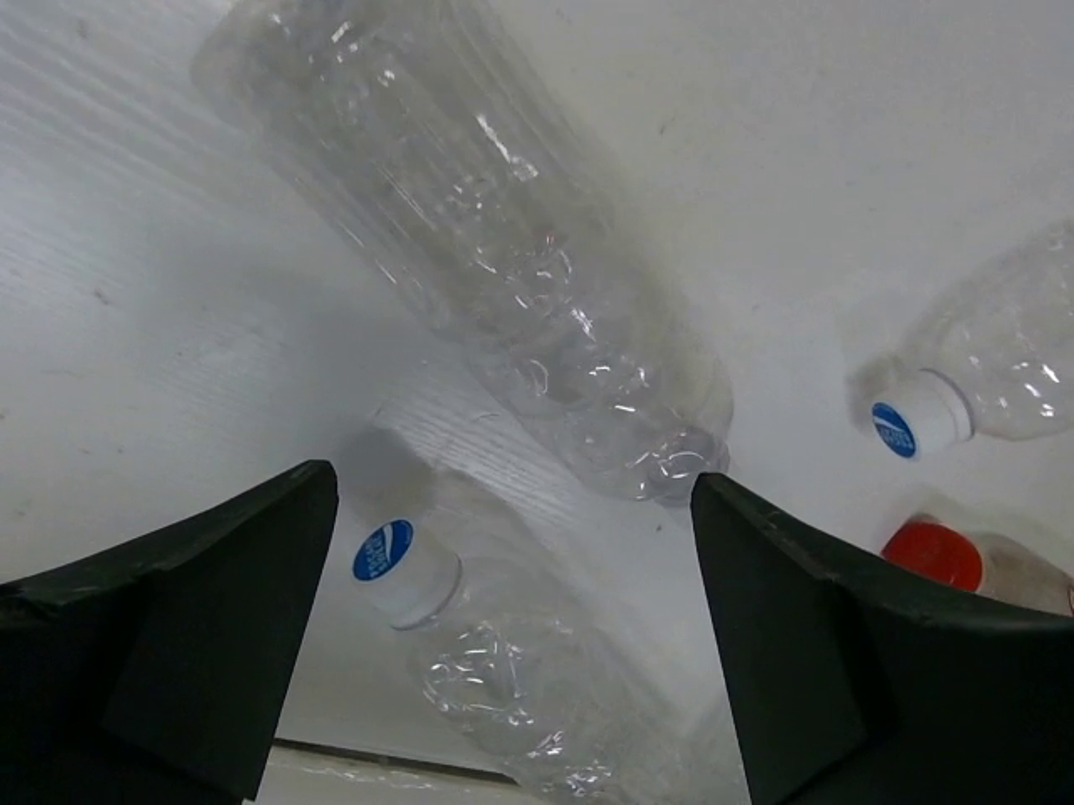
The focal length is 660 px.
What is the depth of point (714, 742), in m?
0.377
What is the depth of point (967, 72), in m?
0.236
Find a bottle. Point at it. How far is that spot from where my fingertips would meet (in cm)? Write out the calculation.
Where the fingertips would meet: pixel (510, 482), depth ≈ 14.9 cm
Bottle: pixel (408, 118), depth ≈ 19.1 cm
Ahead = object depth − fingertip depth = 19.1 − 14.9 = 4.2 cm
Right of the fingertips ≈ -3.1 cm
Down from the fingertips ≈ -10.1 cm
Total distance = √(ahead² + right² + down²) = √(4.2² + (-3.1)² + (-10.1)²) = 11.4 cm
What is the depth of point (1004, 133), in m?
0.252
